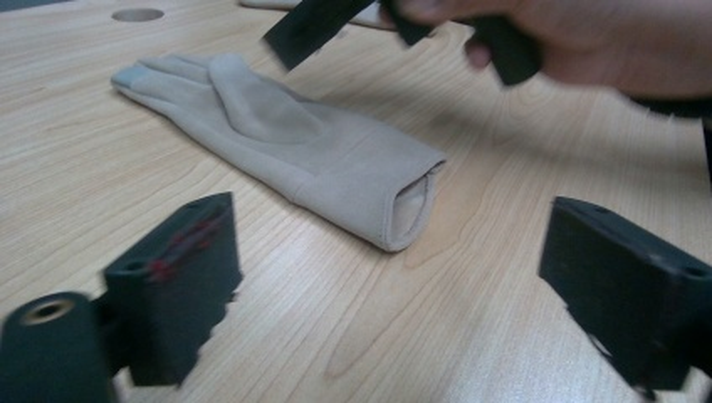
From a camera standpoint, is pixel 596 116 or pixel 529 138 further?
pixel 596 116

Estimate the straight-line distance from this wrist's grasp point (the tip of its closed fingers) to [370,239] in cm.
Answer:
5.7

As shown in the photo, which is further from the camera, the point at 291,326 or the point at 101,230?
the point at 101,230

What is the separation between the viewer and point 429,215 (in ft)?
0.619

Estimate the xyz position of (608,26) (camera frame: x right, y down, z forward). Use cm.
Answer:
(12.0, -8.3, 17.1)

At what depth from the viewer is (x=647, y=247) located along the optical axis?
0.071 meters

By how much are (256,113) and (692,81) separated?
23.3cm

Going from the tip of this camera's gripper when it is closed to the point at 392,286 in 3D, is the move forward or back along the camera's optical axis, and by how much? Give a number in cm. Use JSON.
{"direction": "forward", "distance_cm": 4.2}

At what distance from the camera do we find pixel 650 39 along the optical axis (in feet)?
0.564

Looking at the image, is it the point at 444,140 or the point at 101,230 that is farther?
the point at 444,140

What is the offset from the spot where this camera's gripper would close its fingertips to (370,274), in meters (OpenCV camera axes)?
(-0.003, 0.024, 0.046)

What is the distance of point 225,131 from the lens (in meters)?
0.221

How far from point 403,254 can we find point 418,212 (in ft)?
0.091

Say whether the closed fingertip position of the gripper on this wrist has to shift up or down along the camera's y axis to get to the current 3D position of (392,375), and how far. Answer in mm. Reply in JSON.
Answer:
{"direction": "down", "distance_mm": 54}

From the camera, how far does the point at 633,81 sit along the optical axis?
7.37 inches

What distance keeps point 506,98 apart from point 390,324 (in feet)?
0.777

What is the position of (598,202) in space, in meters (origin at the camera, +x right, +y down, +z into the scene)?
(0.140, 0.000, 0.209)

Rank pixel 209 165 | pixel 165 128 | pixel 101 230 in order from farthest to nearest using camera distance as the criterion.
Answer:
pixel 165 128 > pixel 209 165 > pixel 101 230

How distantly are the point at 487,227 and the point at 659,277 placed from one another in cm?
12.3

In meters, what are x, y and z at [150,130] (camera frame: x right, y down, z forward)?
(-0.130, -0.045, 0.228)

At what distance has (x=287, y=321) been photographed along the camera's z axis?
141 mm

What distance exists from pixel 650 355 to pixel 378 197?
0.405 ft

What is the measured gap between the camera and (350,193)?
0.183 m

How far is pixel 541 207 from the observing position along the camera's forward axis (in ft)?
0.664

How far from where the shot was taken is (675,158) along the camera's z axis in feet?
0.830

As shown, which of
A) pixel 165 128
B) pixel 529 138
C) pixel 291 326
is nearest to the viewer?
pixel 291 326

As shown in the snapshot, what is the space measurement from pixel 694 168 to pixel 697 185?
23 mm
